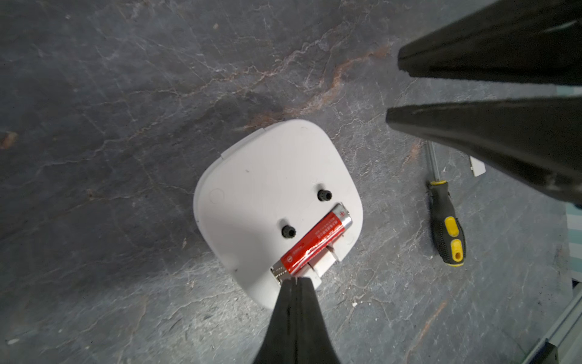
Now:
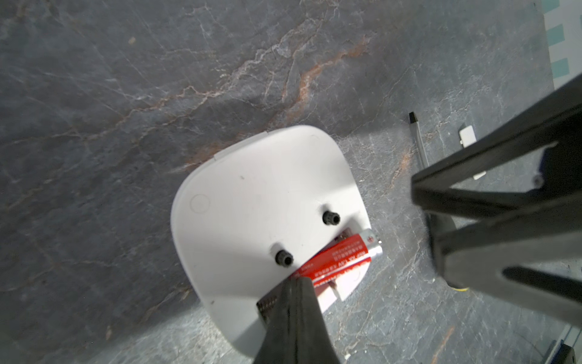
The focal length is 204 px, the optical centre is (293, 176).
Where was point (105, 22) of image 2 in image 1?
[198, 10]
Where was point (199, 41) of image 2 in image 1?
[262, 31]
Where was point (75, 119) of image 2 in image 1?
[174, 81]
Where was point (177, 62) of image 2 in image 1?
[245, 46]
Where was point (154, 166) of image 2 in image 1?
[223, 124]
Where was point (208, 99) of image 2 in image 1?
[265, 77]
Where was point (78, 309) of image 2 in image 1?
[166, 220]
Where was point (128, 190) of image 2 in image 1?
[205, 139]
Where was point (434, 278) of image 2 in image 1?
[432, 256]
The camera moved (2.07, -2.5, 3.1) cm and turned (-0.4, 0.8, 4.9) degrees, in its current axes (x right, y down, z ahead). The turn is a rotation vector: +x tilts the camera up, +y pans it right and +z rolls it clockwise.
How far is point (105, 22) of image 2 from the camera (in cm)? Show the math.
Match in image 1: (198, 10)
Lens distortion: small, but non-square pixels can throw off triangulation
Estimated depth ≈ 10.0 cm
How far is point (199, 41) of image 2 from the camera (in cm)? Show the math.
Match in image 1: (262, 31)
Lens distortion: small, but non-square pixels can throw off triangulation
Estimated depth ≈ 11.7 cm
